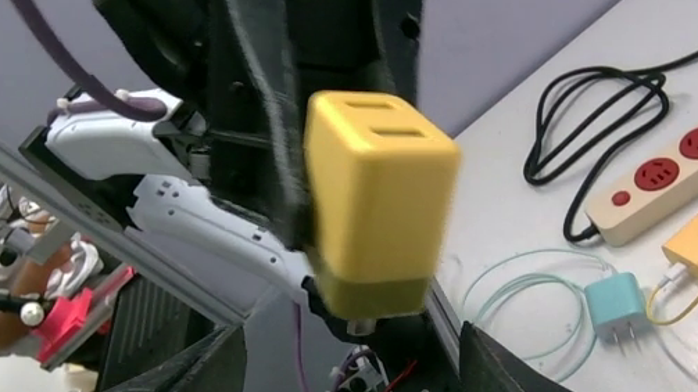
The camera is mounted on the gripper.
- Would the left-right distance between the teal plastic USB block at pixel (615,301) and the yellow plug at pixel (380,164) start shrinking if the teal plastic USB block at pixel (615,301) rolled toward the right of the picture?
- No
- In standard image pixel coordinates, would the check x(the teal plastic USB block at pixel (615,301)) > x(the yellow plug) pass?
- Yes
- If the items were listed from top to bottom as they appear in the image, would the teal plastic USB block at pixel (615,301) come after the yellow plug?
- Yes
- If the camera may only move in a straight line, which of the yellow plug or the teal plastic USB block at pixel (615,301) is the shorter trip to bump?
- The yellow plug
